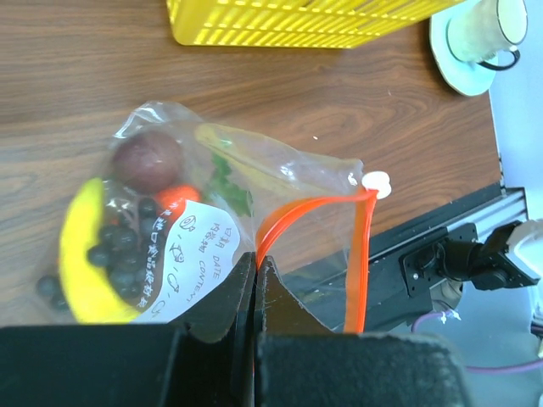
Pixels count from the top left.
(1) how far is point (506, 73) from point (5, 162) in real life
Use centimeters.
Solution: 82.0
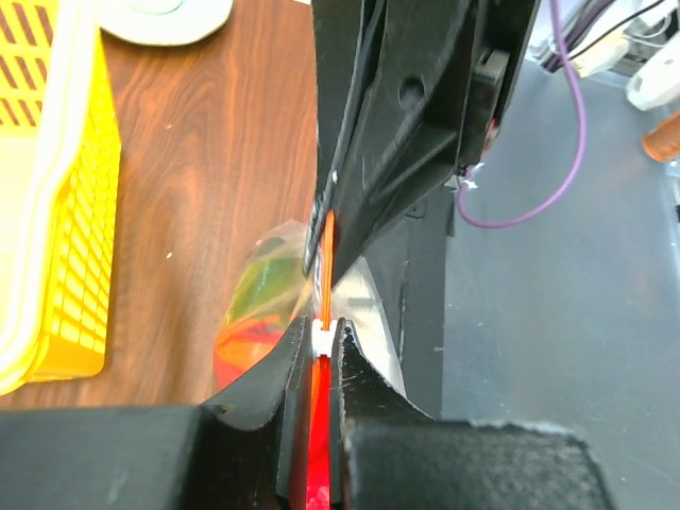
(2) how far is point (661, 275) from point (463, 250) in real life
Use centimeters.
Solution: 31.9
